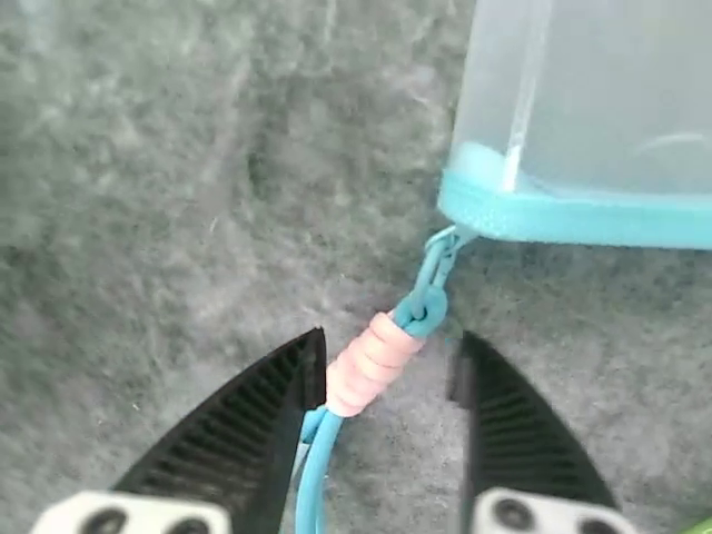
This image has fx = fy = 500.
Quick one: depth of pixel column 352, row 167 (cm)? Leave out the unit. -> 12.5
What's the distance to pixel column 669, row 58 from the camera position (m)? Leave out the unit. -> 0.115
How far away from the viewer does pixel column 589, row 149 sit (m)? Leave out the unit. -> 0.123
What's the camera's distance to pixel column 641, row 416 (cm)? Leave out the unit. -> 15.2
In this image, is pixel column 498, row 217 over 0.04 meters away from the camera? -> Yes
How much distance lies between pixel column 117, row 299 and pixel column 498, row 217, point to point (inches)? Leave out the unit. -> 4.1
